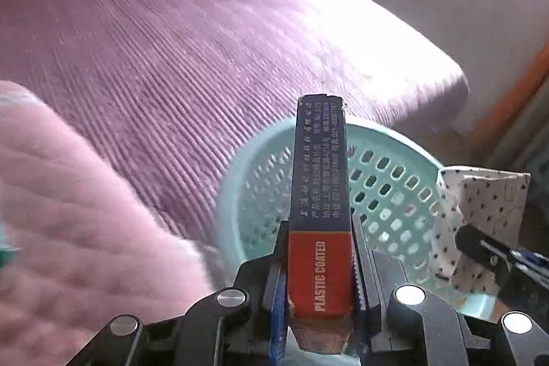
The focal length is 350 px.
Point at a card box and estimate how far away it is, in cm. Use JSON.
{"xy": [321, 211], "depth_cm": 10.3}
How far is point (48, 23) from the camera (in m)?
0.56
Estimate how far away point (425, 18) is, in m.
1.73
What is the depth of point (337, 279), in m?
0.09
